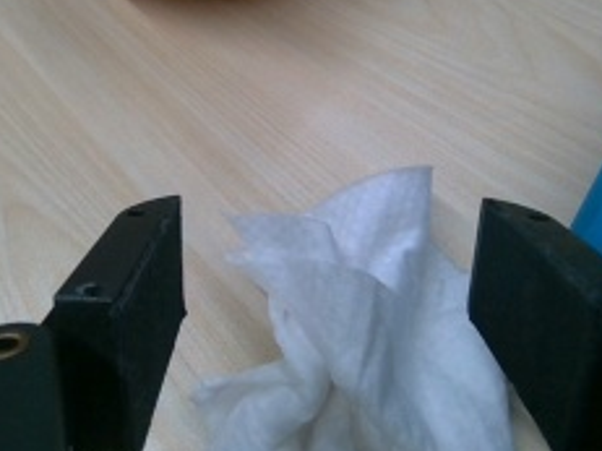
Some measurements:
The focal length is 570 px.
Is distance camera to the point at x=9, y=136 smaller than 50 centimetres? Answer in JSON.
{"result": true}
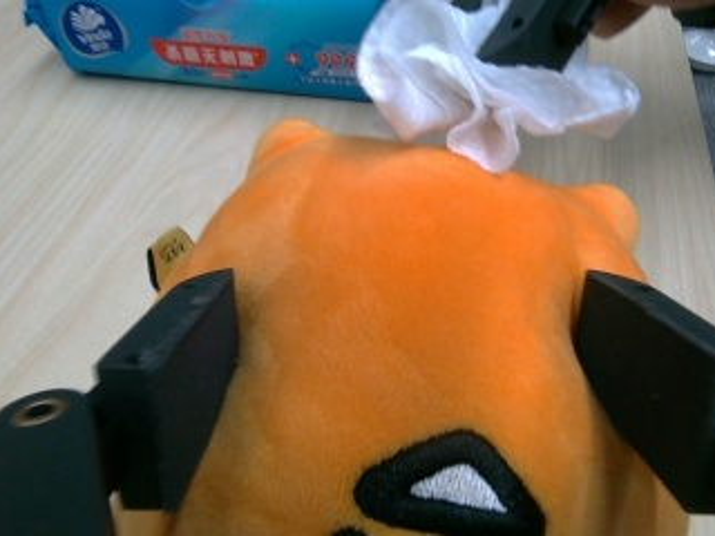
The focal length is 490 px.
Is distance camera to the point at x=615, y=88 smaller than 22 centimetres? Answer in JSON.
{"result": true}
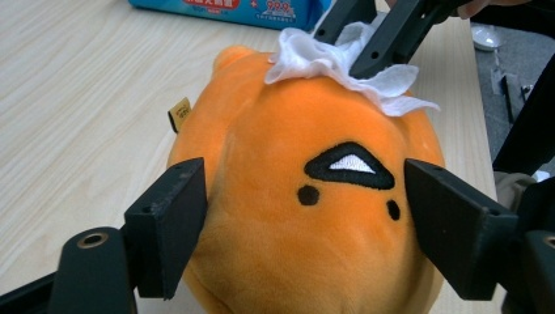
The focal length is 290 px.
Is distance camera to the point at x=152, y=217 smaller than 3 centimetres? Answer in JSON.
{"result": false}
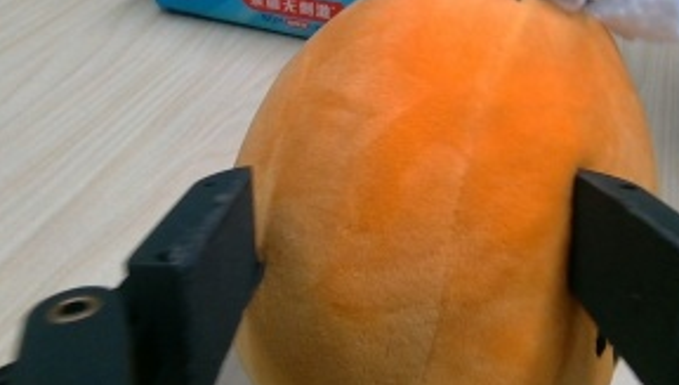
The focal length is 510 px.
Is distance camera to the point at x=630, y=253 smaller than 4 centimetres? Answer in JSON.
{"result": false}
